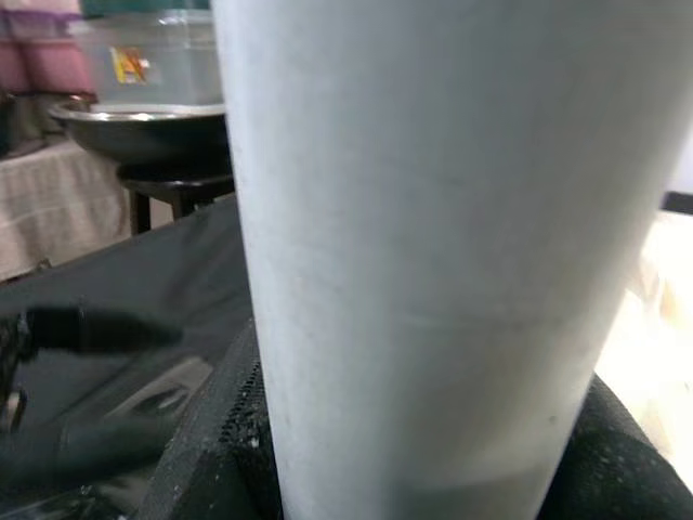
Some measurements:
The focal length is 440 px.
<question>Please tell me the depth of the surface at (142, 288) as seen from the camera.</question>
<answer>37.4 cm</answer>
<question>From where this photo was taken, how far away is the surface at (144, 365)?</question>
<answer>28.4 cm</answer>
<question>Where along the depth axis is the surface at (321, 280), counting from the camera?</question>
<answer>5.3 cm</answer>
